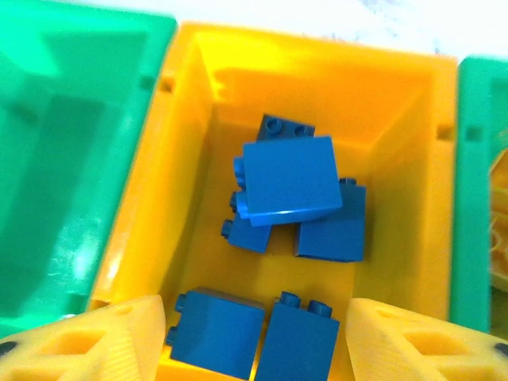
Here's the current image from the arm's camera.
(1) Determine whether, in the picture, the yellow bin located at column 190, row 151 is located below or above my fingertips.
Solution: above
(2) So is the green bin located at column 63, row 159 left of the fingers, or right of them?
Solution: left
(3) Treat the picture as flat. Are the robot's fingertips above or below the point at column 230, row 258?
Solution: below
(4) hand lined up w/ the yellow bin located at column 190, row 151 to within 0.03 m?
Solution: no
